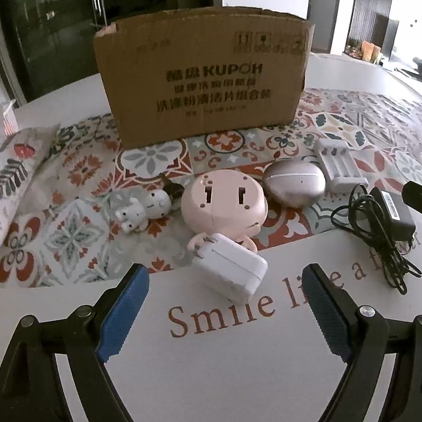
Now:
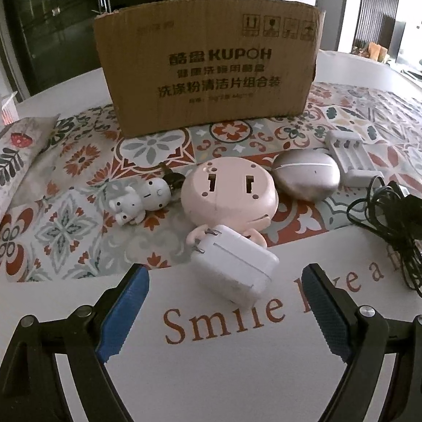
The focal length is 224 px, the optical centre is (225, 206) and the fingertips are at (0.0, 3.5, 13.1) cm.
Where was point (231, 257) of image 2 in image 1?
[227, 261]
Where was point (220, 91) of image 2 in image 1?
[214, 104]
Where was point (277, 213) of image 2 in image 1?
[267, 220]
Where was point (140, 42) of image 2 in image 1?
[139, 60]
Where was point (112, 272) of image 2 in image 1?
[120, 275]
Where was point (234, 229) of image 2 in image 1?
[228, 237]
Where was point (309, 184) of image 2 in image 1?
[296, 192]
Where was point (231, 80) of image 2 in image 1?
[224, 94]
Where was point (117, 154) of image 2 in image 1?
[119, 165]
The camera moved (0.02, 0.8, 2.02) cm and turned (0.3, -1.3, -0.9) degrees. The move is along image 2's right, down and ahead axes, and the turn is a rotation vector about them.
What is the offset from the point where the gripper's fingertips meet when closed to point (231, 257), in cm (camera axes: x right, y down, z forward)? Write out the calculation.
In image 1: (227, 261)
Lens distortion: small
With the camera's turn undone = (227, 261) rotated by (-0.3, 1.3, 0.9) degrees = (231, 262)
Disparity in y = 262 - 257 = 5 px, too small to triangulate
Depth: about 11.1 cm
Right of the camera = (x - centre x) * depth / focal length = (231 - 225) * 11.1 / 224 = 0.3 cm
Down from the camera = (y - centre y) * depth / focal length = (257 - 206) * 11.1 / 224 = 2.5 cm
Offset = (right, down, depth) - fingertips = (0.3, 2.5, 11.1) - (0.0, 3.5, 13.1) = (0.3, -1.0, -2.0) cm
Would closing now pinch that exact spot? maybe
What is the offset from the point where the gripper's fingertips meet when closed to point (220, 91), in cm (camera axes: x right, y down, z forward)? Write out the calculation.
In image 1: (214, 104)
Lens distortion: too large to triangulate
Depth: about 21.3 cm
Right of the camera: about -0.5 cm
Down from the camera: about -12.1 cm
Offset = (right, down, depth) - fingertips = (-0.5, -12.1, 21.3) - (0.0, 3.5, 13.1) = (-0.5, -15.6, 8.2) cm
Would closing now pinch that exact spot? no
